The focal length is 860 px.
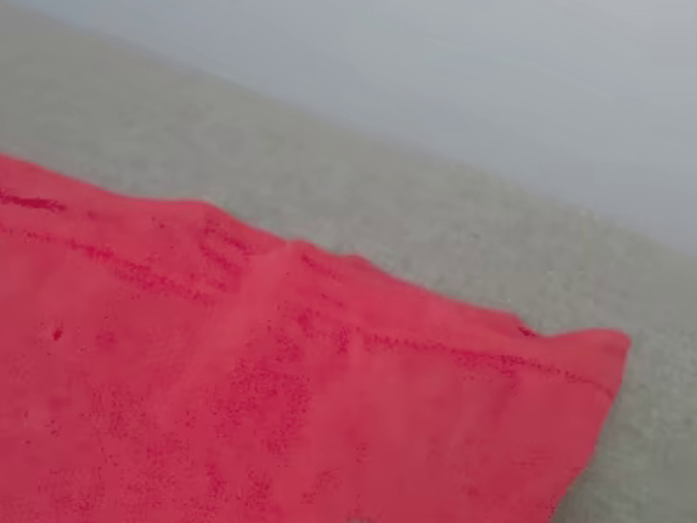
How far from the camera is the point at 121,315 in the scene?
239 millimetres

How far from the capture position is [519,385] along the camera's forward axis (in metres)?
0.21

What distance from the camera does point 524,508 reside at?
0.19 meters

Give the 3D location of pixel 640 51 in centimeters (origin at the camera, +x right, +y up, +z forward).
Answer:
(11.0, 8.0, 32.6)

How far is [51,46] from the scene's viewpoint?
1.050ft

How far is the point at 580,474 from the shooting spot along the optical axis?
0.20 meters

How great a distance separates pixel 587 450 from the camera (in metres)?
0.20

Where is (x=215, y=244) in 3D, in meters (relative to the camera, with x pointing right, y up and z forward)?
(-0.035, 0.004, 0.249)

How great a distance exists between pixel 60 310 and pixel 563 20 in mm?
208

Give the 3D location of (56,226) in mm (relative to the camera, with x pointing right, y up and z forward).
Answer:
(-77, 8, 259)

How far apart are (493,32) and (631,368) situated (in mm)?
187

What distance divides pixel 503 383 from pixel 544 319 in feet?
0.08

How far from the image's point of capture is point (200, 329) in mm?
233

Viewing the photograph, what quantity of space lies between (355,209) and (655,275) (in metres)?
0.09

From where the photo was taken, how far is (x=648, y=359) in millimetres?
215

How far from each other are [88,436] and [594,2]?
229 millimetres

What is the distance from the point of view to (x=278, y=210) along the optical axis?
0.846 feet
